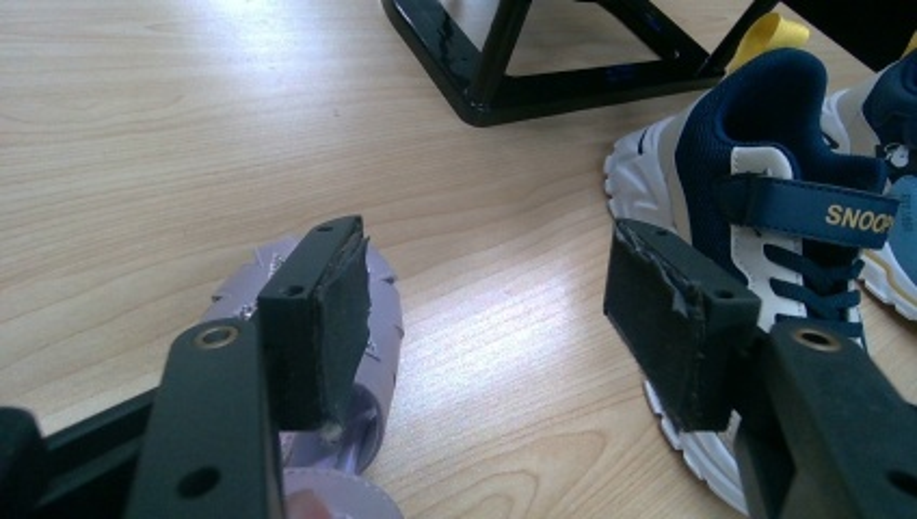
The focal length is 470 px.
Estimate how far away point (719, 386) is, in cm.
7.9
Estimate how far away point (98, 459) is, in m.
0.06
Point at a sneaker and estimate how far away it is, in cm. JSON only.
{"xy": [729, 176], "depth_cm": 19.6}
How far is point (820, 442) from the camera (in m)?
0.05
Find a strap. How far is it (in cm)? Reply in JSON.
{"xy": [816, 210], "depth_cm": 17.1}
